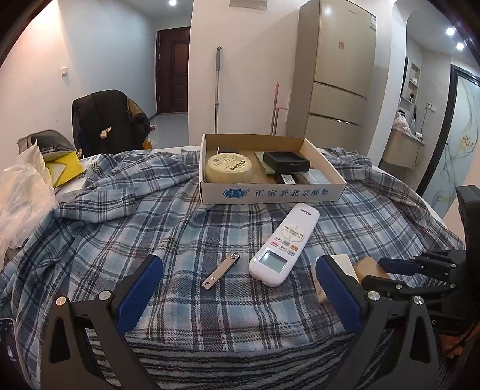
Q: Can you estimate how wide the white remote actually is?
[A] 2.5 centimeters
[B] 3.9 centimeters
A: [B] 3.9 centimeters
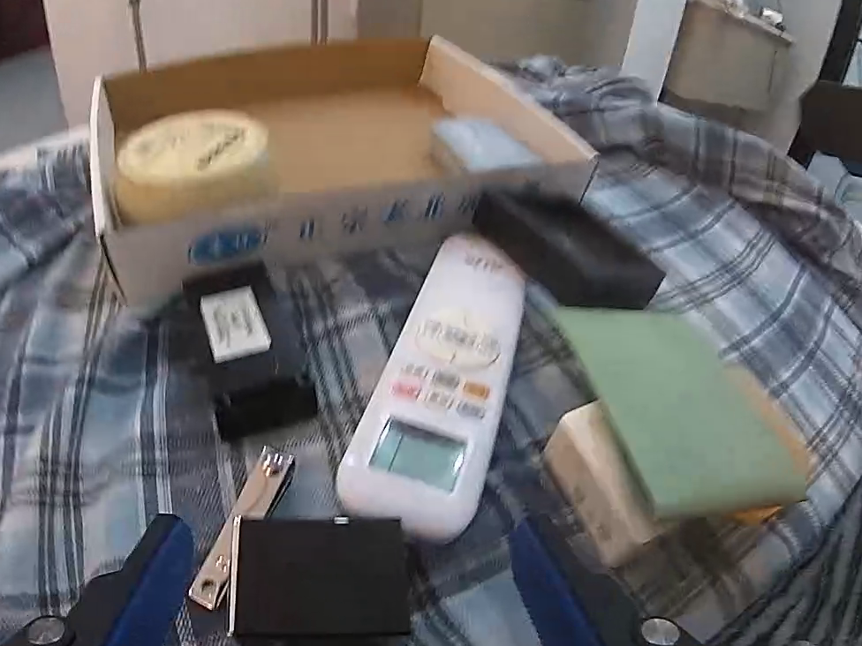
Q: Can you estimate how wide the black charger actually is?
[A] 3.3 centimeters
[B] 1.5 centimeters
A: [A] 3.3 centimeters
